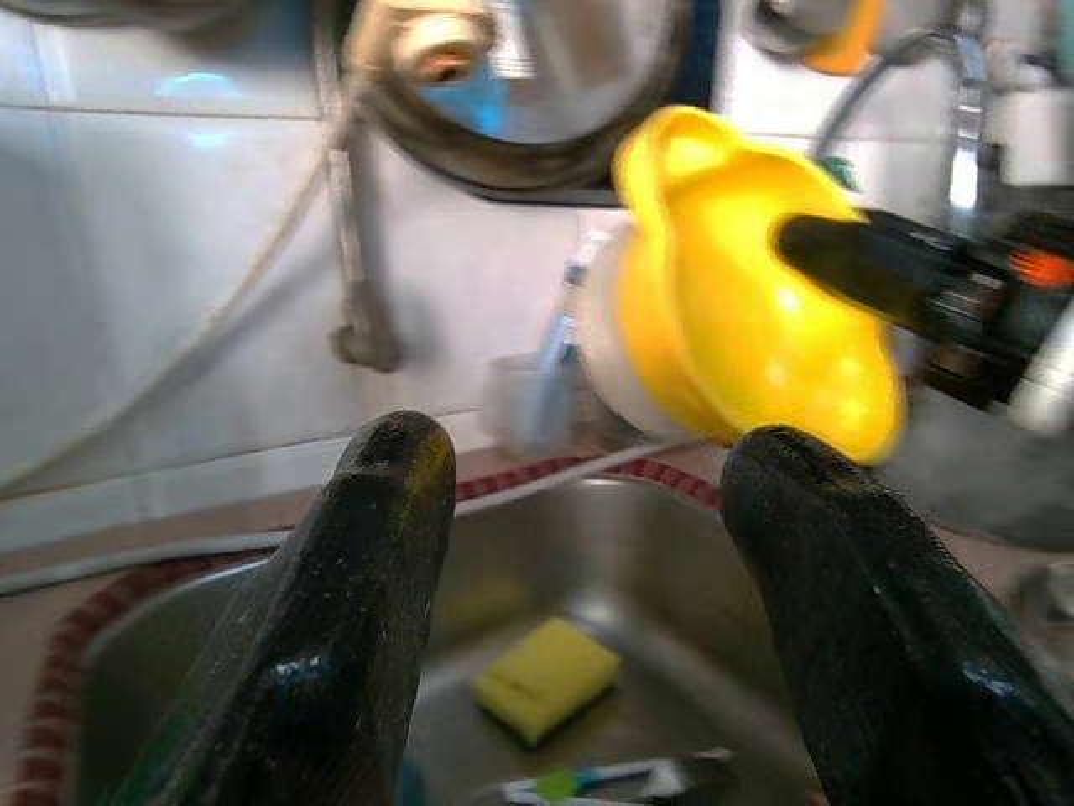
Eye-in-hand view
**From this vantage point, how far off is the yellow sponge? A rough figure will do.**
497 mm

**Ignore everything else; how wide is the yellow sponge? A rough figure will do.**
97 mm

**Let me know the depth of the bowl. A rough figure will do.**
258 mm

